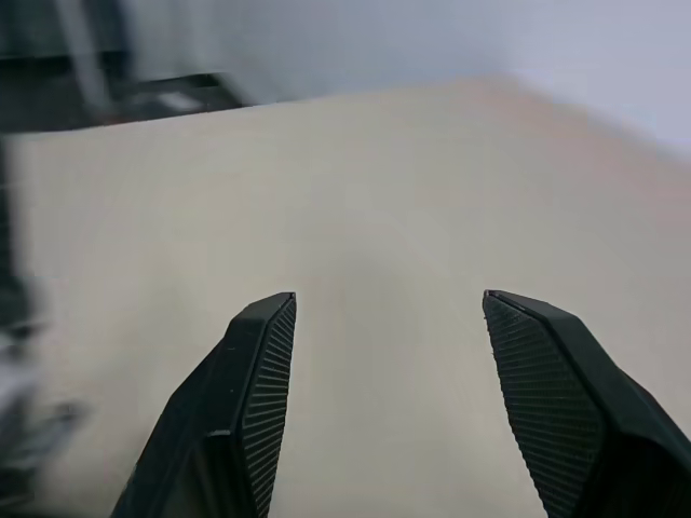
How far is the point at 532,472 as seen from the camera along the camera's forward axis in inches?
3.11

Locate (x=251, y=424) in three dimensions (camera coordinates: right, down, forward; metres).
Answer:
(-0.013, 0.025, 0.063)

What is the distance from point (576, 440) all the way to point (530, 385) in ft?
0.05

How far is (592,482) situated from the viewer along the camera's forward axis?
61 millimetres

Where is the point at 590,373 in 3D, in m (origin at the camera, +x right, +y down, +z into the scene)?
(0.038, 0.018, 0.065)

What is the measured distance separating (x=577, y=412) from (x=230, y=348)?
56mm

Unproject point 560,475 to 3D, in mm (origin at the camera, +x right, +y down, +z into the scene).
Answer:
(36, 35, 69)

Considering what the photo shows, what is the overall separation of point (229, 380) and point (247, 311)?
0.063 feet

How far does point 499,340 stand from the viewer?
9.6 centimetres

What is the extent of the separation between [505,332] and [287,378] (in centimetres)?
4.7

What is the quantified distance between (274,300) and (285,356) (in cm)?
1.2

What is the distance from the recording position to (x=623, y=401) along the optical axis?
0.06m

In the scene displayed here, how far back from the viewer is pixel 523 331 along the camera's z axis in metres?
0.08

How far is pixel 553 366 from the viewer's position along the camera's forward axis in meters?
0.07

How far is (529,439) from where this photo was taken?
0.08 metres

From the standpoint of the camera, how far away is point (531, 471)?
0.260 ft

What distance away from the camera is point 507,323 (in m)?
0.09
